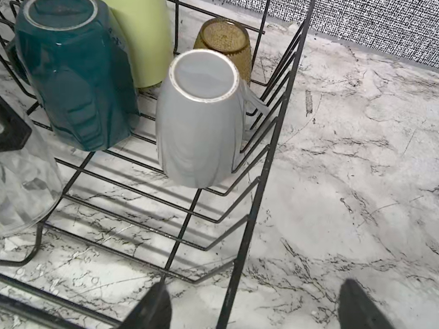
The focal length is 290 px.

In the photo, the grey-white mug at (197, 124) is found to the left of the gripper.
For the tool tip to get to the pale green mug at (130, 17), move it 4 inches to the left, 2 inches up and 9 inches forward.
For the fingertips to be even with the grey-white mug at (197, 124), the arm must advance 5 inches.
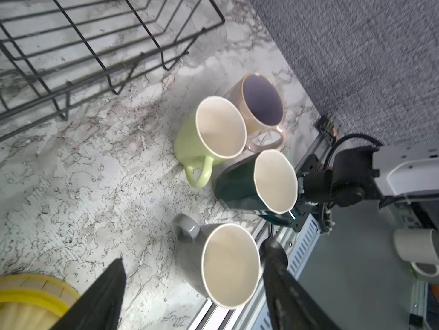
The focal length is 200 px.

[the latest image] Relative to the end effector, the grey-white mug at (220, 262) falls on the right.
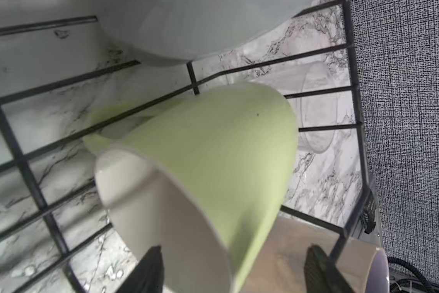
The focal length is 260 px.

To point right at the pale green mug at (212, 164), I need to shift 0 inches to the left and 1 inch up.
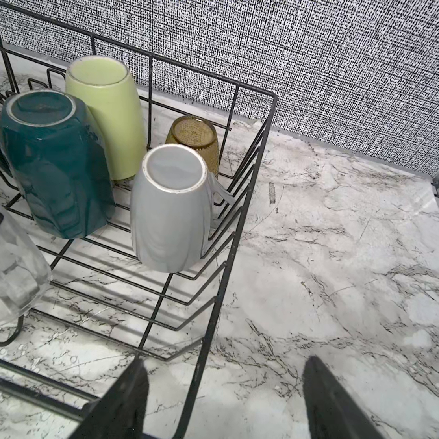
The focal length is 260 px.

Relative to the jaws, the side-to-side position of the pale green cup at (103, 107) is 5 inches to the left.
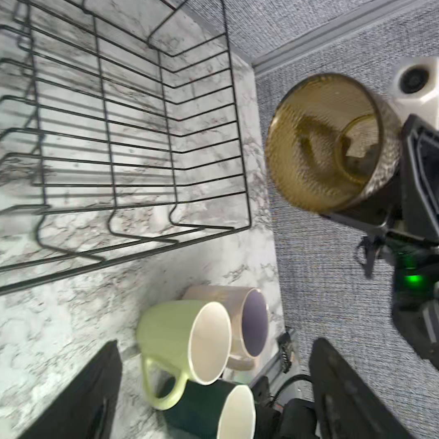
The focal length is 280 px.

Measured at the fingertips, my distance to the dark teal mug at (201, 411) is 12 inches.
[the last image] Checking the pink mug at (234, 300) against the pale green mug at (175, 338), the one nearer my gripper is the pale green mug.
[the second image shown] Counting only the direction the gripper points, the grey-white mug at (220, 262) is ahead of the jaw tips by 5 inches.
